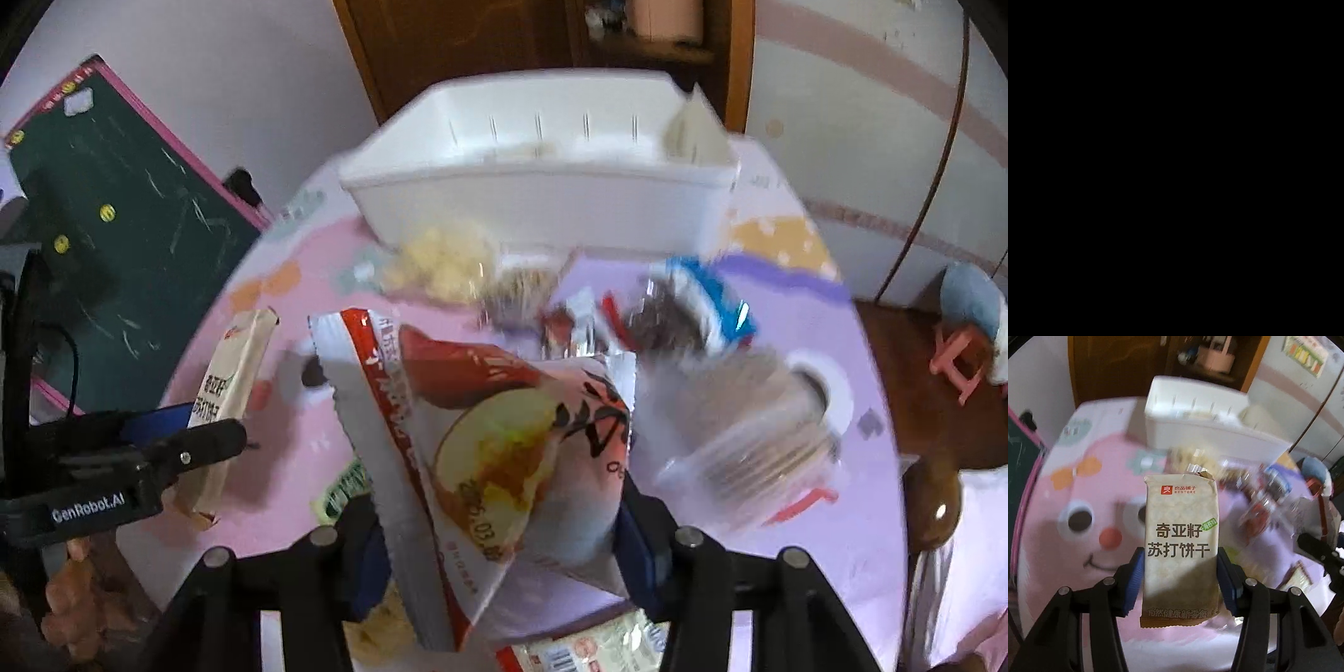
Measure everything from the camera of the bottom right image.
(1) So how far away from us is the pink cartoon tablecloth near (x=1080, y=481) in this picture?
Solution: It's 9.4in away.
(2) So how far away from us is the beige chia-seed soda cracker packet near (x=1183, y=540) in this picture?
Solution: It's 4.4in away.
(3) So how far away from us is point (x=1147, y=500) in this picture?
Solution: It's 4.9in away.
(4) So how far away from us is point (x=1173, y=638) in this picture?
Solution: It's 5.7in away.
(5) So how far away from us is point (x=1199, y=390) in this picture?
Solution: It's 14.5in away.
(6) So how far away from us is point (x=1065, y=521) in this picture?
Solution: It's 7.8in away.
